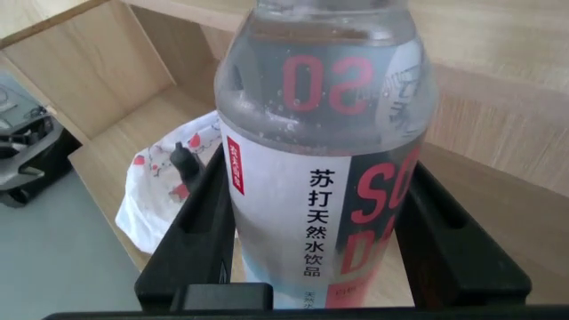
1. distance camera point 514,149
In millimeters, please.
About 407mm
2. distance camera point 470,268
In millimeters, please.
About 69mm
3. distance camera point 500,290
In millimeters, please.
About 64mm
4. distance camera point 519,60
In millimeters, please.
About 198mm
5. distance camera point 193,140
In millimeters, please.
About 522mm
